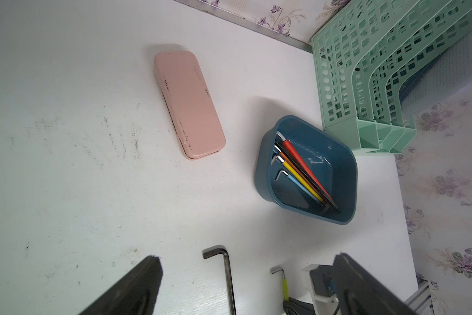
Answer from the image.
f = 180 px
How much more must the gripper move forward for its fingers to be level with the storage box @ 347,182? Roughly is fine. 12 inches
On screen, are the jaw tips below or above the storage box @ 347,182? below
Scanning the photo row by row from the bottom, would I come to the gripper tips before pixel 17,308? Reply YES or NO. NO
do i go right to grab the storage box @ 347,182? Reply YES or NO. YES
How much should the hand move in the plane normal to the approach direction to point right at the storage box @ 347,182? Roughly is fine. 9 inches right, 6 inches down
